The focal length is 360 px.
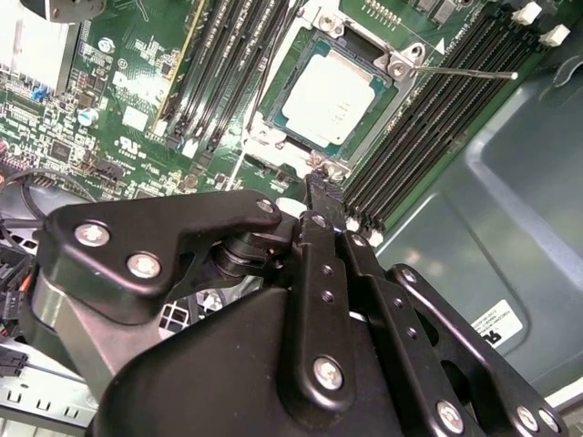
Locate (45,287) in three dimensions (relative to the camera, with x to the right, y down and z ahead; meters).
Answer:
(-0.047, 0.013, 0.068)

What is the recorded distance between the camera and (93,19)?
0.188 metres

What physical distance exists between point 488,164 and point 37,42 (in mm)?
254

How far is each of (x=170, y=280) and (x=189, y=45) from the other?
0.530 ft

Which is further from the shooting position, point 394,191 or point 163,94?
point 394,191

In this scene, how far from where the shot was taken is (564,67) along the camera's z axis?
0.596ft

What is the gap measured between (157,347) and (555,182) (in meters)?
0.181

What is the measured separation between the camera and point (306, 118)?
20.8 cm

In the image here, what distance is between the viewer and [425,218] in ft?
0.766

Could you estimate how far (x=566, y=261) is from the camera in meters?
0.142

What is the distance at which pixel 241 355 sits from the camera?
66 millimetres

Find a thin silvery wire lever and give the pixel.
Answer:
(461, 71)

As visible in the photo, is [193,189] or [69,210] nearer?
[69,210]

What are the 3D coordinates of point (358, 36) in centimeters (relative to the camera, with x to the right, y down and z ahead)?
(3.6, -9.5, 19.0)

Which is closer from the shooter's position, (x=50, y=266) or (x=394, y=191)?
(x=50, y=266)

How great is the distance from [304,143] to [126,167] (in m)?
0.118

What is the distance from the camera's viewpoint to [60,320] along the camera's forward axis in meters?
0.069

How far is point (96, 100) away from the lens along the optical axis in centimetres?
21.1
